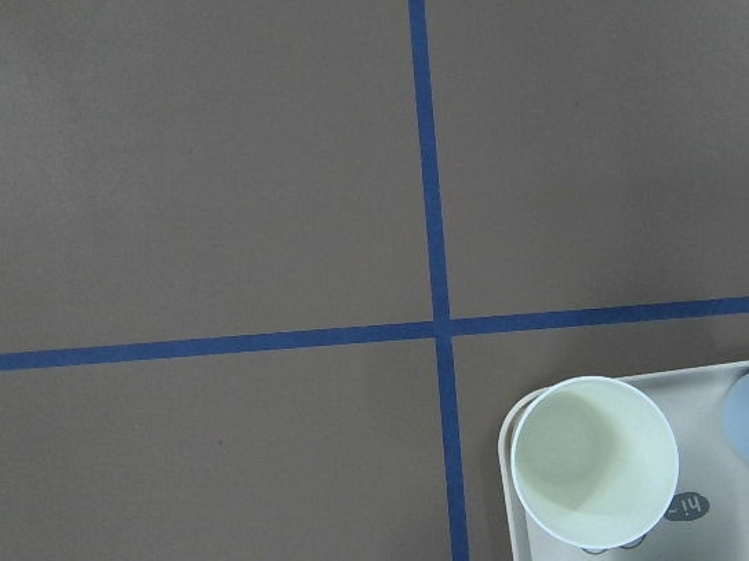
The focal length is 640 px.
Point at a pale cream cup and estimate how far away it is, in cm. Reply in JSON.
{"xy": [592, 459], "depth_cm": 36.6}
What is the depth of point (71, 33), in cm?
39.4
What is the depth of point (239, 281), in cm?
38.0
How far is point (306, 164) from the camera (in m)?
0.388
